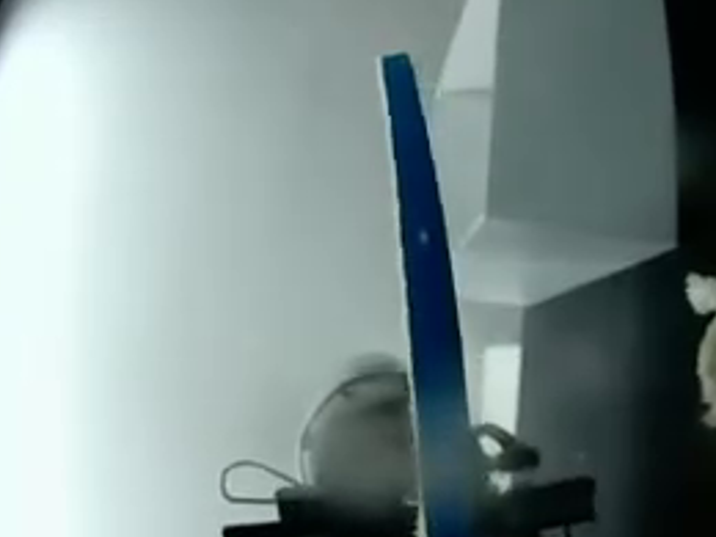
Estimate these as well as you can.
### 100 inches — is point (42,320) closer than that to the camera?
yep

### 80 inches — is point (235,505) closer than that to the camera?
yep

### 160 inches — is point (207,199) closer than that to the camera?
yep

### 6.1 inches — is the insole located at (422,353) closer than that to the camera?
yep

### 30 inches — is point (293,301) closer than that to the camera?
nope

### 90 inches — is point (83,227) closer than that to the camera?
yep

